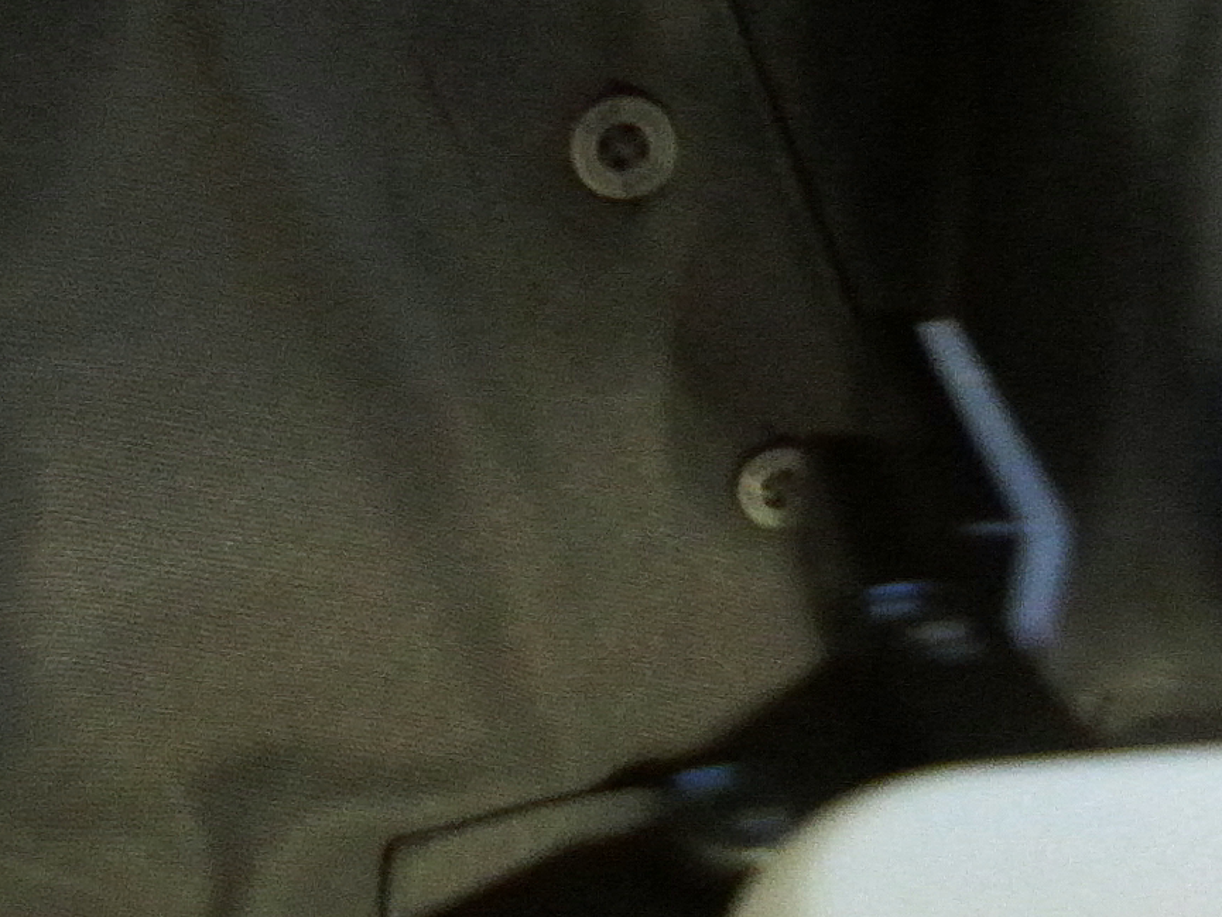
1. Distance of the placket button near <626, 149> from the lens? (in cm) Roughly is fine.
17 cm.
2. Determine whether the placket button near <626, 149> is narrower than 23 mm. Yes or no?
Yes.
